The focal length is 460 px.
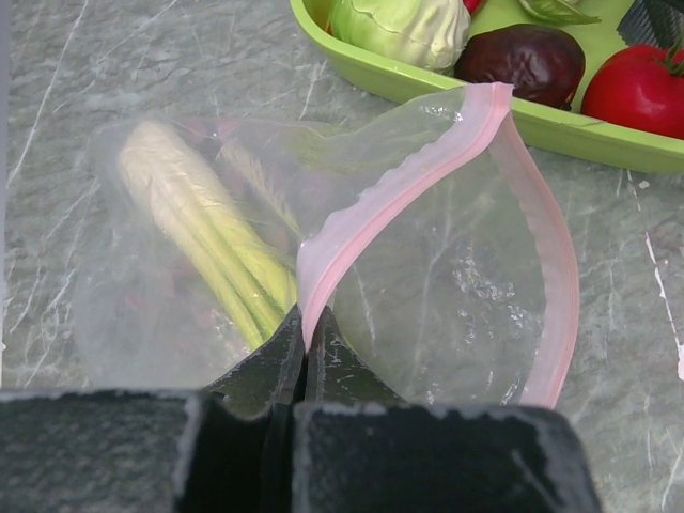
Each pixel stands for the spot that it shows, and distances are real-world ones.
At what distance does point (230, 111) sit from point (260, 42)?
0.070m

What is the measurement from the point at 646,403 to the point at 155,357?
13.90 inches

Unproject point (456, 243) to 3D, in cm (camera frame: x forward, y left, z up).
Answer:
(34.7, -8.6, 1.0)

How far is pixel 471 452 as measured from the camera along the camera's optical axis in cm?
3.2

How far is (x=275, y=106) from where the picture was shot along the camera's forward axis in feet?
1.267

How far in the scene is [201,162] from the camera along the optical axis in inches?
13.80

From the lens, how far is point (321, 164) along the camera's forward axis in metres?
0.364

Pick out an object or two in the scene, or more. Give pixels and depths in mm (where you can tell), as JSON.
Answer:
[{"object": "pale leafy stalk", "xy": [204, 229], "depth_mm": 326}, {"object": "clear zip-top bag", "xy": [439, 290]}]

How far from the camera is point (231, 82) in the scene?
39.3cm

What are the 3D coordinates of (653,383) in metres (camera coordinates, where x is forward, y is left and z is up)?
(0.324, -0.219, -0.089)

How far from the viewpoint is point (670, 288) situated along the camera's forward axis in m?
0.338

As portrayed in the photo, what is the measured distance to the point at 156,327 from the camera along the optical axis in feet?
1.128

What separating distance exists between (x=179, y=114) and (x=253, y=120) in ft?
0.216

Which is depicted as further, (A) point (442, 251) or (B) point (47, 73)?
(B) point (47, 73)

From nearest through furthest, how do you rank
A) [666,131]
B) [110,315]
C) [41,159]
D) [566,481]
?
[566,481] < [666,131] < [110,315] < [41,159]

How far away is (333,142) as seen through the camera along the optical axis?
0.371 meters

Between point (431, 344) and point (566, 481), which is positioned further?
point (431, 344)

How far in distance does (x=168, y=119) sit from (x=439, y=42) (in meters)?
0.229
